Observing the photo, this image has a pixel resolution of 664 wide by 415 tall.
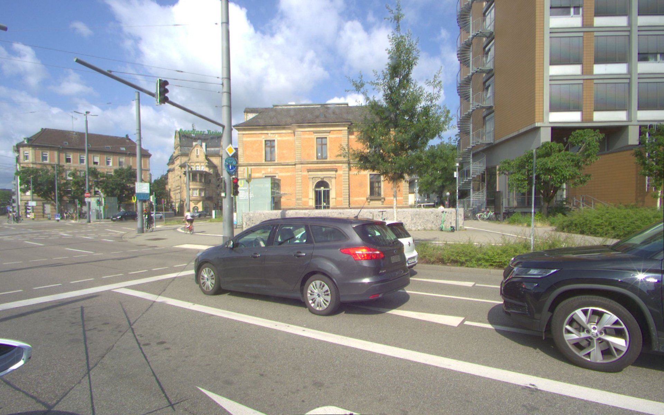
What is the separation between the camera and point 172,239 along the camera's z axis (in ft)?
66.9

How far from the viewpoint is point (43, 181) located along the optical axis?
224ft

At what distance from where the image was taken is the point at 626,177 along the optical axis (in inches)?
928

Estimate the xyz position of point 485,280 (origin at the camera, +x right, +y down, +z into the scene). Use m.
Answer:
(3.61, 1.53, 8.04)

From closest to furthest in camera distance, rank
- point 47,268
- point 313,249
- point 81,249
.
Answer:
1. point 313,249
2. point 47,268
3. point 81,249

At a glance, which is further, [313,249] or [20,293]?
[20,293]

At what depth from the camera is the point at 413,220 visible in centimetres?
2118

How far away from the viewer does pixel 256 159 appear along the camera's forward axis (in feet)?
132

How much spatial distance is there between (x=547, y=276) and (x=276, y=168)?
37874 mm

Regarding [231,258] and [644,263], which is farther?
[231,258]

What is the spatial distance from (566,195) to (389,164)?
1031 inches

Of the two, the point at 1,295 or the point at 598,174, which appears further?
the point at 598,174

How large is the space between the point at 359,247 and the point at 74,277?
7700 mm

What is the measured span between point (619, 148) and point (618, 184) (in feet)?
18.6

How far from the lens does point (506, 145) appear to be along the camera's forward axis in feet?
108

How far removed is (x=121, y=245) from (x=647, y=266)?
2009 cm

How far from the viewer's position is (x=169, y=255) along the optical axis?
43.0 feet

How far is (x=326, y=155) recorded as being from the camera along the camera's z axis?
148 feet

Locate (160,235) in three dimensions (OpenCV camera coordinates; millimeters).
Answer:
(-11628, 1399, 22985)

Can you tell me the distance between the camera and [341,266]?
4994 mm

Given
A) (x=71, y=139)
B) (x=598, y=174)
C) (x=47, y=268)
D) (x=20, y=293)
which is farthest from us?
(x=71, y=139)

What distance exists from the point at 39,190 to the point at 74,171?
7.03 meters

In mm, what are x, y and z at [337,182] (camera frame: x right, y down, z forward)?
(513, -3440, 38982)
